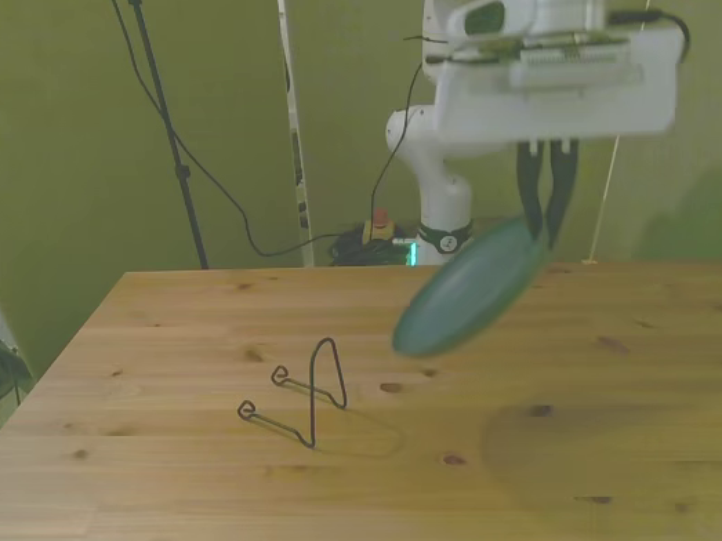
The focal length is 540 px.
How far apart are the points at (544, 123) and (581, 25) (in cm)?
7.6
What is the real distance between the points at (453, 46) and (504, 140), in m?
0.087
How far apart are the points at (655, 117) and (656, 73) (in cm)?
3.3
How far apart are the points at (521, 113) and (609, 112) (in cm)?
7.0
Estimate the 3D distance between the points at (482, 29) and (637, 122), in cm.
14.8
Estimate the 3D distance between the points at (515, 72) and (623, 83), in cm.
8.6
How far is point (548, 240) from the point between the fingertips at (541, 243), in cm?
1.3
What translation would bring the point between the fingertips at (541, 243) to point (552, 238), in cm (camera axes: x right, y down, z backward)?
0.6, -0.3, 1.4
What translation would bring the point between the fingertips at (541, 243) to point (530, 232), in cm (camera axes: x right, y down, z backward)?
-1.4, -0.9, 1.2
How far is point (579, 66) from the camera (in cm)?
43.4
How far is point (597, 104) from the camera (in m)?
0.441
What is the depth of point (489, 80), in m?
0.447
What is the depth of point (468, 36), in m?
0.422
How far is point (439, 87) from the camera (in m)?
0.447
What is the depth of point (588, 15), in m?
0.401
